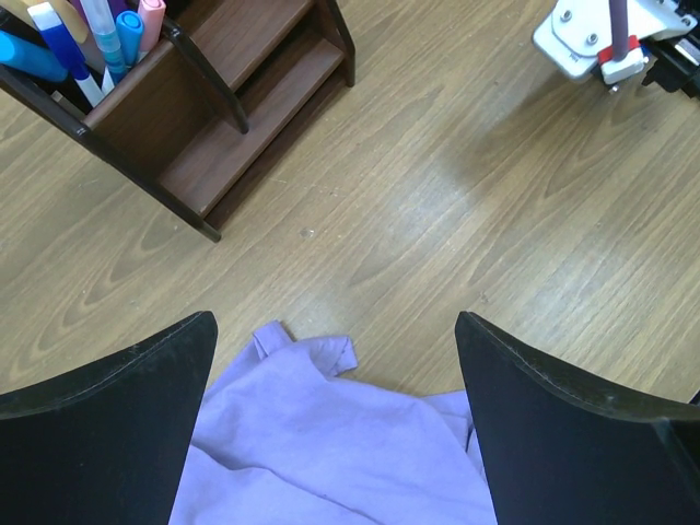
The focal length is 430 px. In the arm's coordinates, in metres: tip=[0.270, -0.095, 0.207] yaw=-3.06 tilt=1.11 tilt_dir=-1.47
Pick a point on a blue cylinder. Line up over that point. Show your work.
Blue cylinder: pixel (20, 54)
Where the gripper would land: (353, 347)
Gap right in the picture: about -0.171 m
Gap up in the picture: about 0.146 m
Picture right, in the arm's axes = (cos(yaw), sin(yaw)) = (cos(-3.06), sin(-3.06)) = (-0.997, -0.082)
Picture up, in the arm's axes = (-sin(yaw), cos(yaw)) = (0.082, -0.997)
Move = gap right * picture right + gap up * picture up = -0.171 * (-0.997, -0.082) + 0.146 * (0.082, -0.997) = (0.182, -0.132) m
New position = tip + move = (0.270, -0.095) + (0.182, -0.132) = (0.452, -0.227) m
Length of the move = sqrt(0.182^2 + (-0.132)^2) = 0.225 m
Lined up before the move (within 0.02 m)? 0.225 >= 0.02, so no
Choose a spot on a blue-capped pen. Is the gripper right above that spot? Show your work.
Blue-capped pen: pixel (129, 24)
Where the gripper would land: (353, 347)
Gap right in the picture: about -0.110 m
Gap up in the picture: about 0.159 m
Picture right, in the arm's axes = (cos(yaw), sin(yaw)) = (cos(-3.06), sin(-3.06)) = (-0.997, -0.082)
Picture up, in the arm's axes = (-sin(yaw), cos(yaw)) = (0.082, -0.997)
Move = gap right * picture right + gap up * picture up = -0.110 * (-0.997, -0.082) + 0.159 * (0.082, -0.997) = (0.123, -0.150) m
New position = tip + move = (0.270, -0.095) + (0.123, -0.150) = (0.393, -0.245) m
Length of the move = sqrt(0.123^2 + (-0.150)^2) = 0.194 m
Lined up (within 0.02 m)? 0.194 >= 0.02, so no
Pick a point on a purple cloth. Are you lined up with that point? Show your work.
Purple cloth: pixel (302, 445)
Where the gripper would land: (353, 347)
Gap right in the picture: about -0.037 m
Gap up in the picture: about -0.070 m
Picture right, in the arm's axes = (cos(yaw), sin(yaw)) = (cos(-3.06), sin(-3.06)) = (-0.997, -0.082)
Picture up, in the arm's axes = (-sin(yaw), cos(yaw)) = (0.082, -0.997)
Move = gap right * picture right + gap up * picture up = -0.037 * (-0.997, -0.082) + (-0.070) * (0.082, -0.997) = (0.031, 0.073) m
New position = tip + move = (0.270, -0.095) + (0.031, 0.073) = (0.301, -0.022) m
Length of the move = sqrt(0.031^2 + 0.073^2) = 0.079 m
Lined up (within 0.02 m)? 0.079 >= 0.02, so no
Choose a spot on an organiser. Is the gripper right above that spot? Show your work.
Organiser: pixel (198, 112)
Where the gripper would land: (353, 347)
Gap right in the picture: about -0.108 m
Gap up in the picture: about 0.163 m
Picture right, in the arm's axes = (cos(yaw), sin(yaw)) = (cos(-3.06), sin(-3.06)) = (-0.997, -0.082)
Picture up, in the arm's axes = (-sin(yaw), cos(yaw)) = (0.082, -0.997)
Move = gap right * picture right + gap up * picture up = -0.108 * (-0.997, -0.082) + 0.163 * (0.082, -0.997) = (0.121, -0.154) m
New position = tip + move = (0.270, -0.095) + (0.121, -0.154) = (0.391, -0.249) m
Length of the move = sqrt(0.121^2 + (-0.154)^2) = 0.196 m
Lined up (within 0.02 m)? 0.196 >= 0.02, so no
